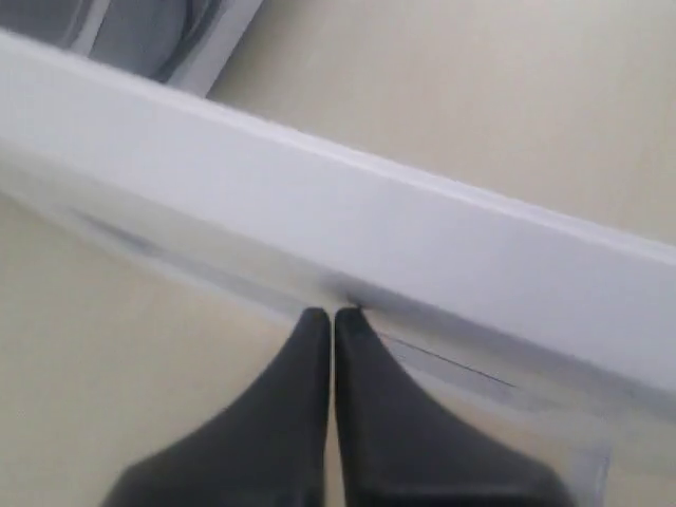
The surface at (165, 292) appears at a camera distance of 0.394 m.
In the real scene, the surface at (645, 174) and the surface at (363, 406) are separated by 0.352 m, point to point.
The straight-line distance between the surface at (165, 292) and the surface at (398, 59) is 0.260 m.
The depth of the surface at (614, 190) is 0.355 m.
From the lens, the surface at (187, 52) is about 0.360 m away.
